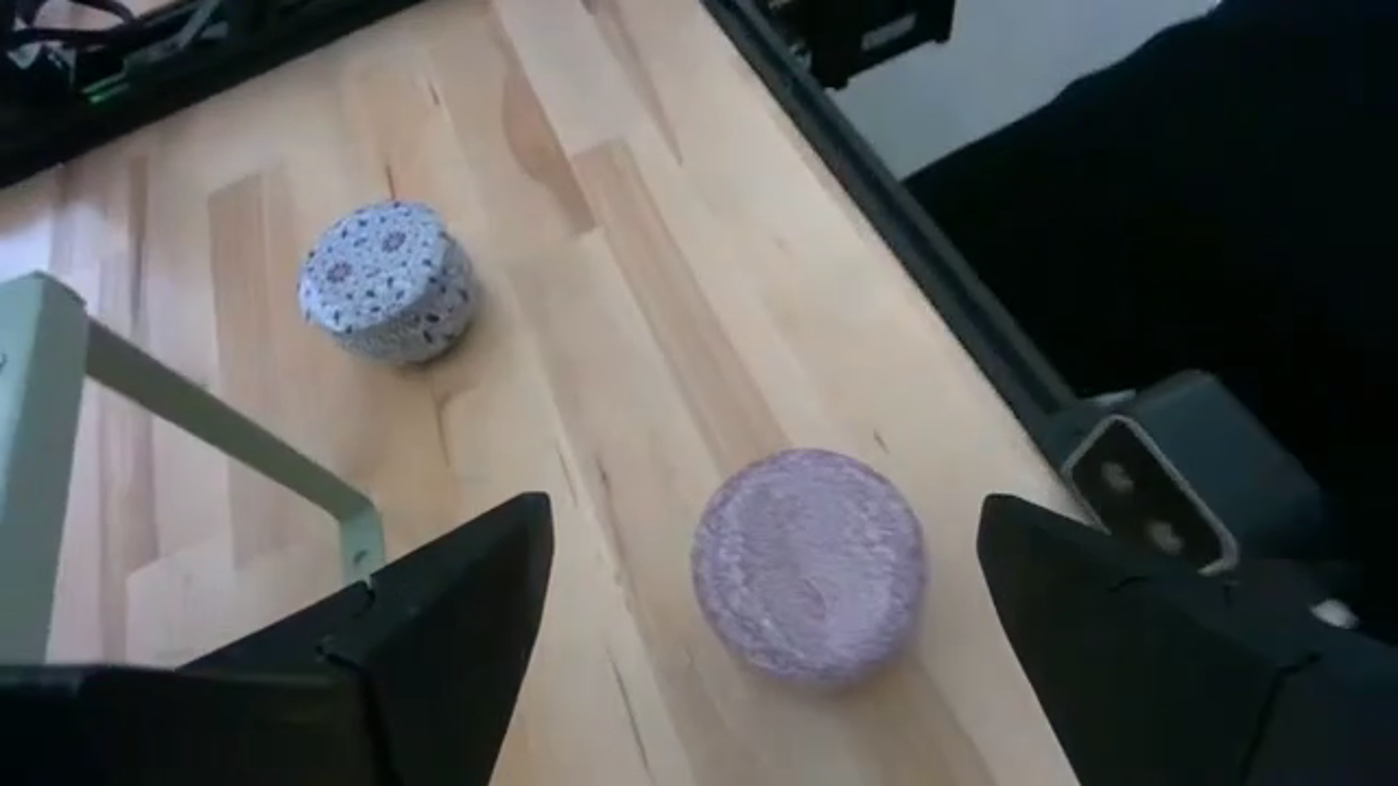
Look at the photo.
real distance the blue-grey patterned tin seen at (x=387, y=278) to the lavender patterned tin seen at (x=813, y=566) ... 182 millimetres
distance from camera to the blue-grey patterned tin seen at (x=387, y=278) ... 254 millimetres
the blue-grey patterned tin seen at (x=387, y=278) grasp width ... 65 millimetres
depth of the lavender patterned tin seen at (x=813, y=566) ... 180 millimetres
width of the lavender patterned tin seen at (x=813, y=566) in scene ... 60 millimetres
